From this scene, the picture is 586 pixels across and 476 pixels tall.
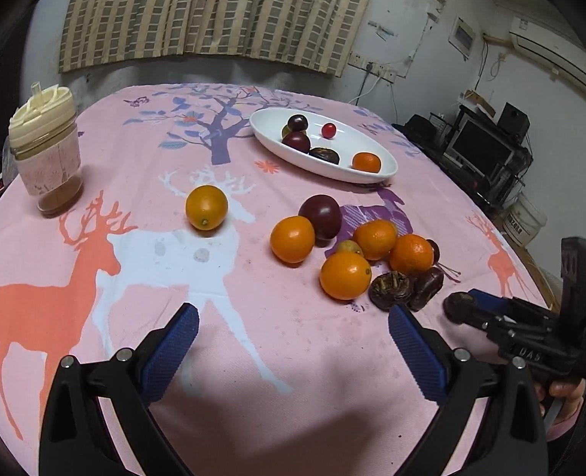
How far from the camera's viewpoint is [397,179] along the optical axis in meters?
0.381

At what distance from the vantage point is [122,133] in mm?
270

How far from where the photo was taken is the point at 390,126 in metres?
0.688

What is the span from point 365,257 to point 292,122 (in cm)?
21.1

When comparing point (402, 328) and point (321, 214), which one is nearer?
point (402, 328)

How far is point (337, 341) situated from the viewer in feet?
0.492

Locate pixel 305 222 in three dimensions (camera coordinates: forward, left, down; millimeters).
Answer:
(186, -10, -12)

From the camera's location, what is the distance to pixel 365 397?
0.123 m

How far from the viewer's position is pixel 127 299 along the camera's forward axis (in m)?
0.126

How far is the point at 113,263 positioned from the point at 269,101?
0.553 m

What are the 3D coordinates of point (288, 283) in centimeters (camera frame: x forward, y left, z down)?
(17.6, 0.3, 3.4)

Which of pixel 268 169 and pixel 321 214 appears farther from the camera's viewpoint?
pixel 268 169

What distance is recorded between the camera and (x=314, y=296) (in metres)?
0.172

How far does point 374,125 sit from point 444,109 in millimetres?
1197

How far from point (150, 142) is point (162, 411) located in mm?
323

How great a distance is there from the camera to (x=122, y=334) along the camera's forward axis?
11.0cm

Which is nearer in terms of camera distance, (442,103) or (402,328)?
(402,328)

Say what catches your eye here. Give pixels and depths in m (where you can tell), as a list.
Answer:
- monitor (483, 150): 1.064 m
- pink deer-print cloth (258, 409): 0.106 m
- white plate (373, 172)
- lidded jar (45, 152)
